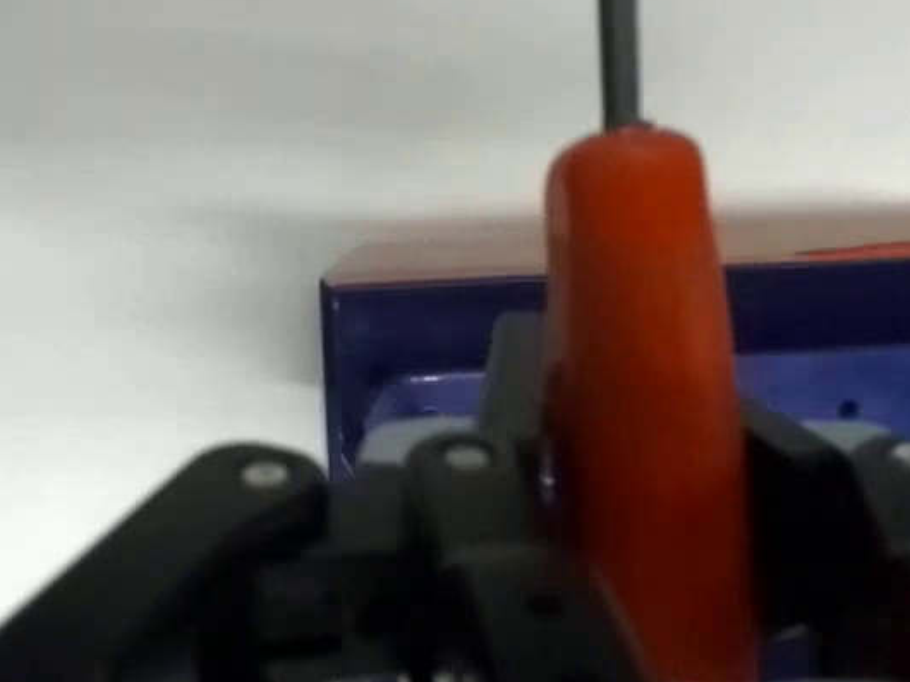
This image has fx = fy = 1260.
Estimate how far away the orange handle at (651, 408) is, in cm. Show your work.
Real size ≈ 2.0 cm
Edge pixels: (549, 419), (735, 400)
Apparent size = √((735 − 549)² + (419 − 400)²) = 187 px
Distance from the camera = focal length × real size ÷ apparent size = 1260 × 2.0 ÷ 187 = 13.5 cm
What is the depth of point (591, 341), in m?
0.139
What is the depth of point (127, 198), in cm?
31.1
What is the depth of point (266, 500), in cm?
11.9
